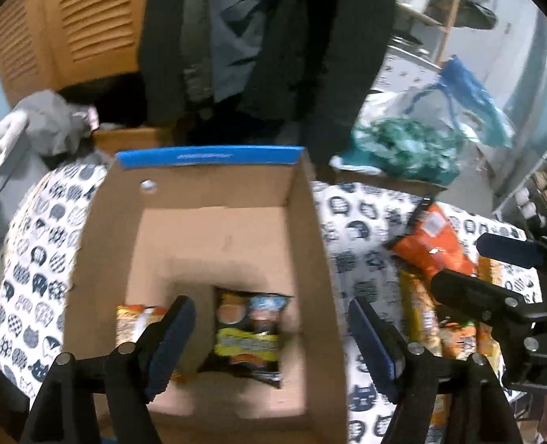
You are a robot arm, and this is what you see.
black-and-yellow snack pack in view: yes
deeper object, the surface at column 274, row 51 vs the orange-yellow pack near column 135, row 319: surface at column 274, row 51
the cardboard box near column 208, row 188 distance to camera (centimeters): 30.7
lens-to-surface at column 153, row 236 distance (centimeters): 30.9
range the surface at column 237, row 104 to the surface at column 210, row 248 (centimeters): 39.6
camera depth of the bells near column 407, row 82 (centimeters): can't see any bells
